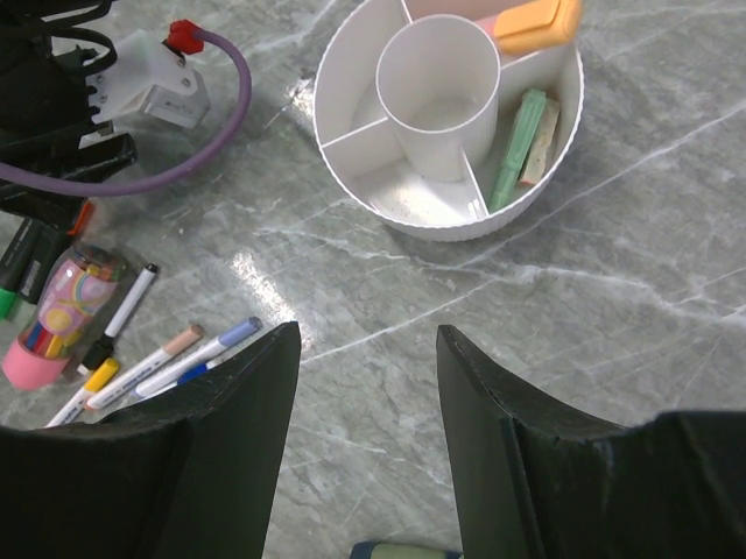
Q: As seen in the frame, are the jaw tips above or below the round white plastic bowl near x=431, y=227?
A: Below.
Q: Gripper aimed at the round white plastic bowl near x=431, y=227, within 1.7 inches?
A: nope
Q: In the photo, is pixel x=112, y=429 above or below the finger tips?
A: Below.
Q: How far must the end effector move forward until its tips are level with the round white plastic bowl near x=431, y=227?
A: Approx. 3.9 inches.
